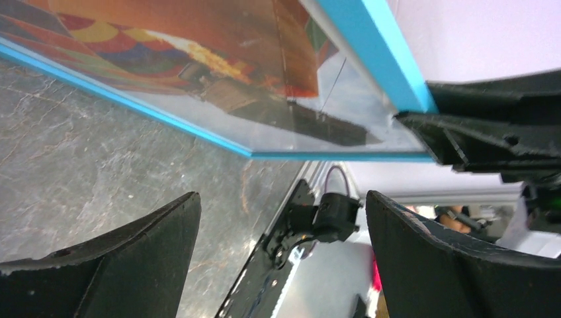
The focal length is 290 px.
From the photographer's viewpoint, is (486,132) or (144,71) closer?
(486,132)

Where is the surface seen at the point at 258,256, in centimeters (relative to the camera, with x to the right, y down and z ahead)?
(-4.9, 17.7, 52.4)

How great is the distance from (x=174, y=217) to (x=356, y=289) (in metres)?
0.846

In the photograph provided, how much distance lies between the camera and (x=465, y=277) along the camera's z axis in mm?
66

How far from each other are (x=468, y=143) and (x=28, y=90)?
0.410 metres

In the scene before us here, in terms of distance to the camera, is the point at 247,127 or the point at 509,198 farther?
the point at 509,198

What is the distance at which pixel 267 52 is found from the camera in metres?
0.194

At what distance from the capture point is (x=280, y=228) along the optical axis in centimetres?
57.3

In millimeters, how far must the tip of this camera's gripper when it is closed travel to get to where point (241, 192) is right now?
371

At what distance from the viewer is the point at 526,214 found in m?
0.345

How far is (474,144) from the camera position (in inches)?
9.09

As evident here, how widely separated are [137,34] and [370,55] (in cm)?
16.4

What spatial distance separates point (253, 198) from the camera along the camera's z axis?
53.4 cm

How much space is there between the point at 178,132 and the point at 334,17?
0.326 metres

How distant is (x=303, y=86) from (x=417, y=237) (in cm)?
16.6

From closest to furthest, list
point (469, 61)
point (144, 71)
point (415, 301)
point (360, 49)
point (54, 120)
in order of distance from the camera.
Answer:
point (415, 301) → point (360, 49) → point (144, 71) → point (54, 120) → point (469, 61)

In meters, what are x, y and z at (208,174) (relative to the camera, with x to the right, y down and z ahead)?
(-0.122, 0.023, 0.455)

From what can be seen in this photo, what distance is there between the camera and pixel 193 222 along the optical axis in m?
0.136

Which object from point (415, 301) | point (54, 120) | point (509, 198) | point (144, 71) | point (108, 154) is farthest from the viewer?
point (509, 198)

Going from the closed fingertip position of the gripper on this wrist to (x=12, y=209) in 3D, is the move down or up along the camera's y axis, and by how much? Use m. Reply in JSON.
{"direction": "down", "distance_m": 0.028}

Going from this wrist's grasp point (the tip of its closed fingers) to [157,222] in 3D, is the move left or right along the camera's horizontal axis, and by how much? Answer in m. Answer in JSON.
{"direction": "left", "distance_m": 0.042}

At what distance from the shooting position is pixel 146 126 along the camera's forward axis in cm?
37.3

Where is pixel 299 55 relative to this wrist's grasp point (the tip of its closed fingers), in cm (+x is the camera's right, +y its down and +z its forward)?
(1.1, -8.7, 4.0)

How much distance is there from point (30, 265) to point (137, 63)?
23.8cm

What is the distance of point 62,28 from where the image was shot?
215 millimetres

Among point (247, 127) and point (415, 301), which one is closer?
point (415, 301)

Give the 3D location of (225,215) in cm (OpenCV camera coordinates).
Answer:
(-9.9, 9.2, 47.4)
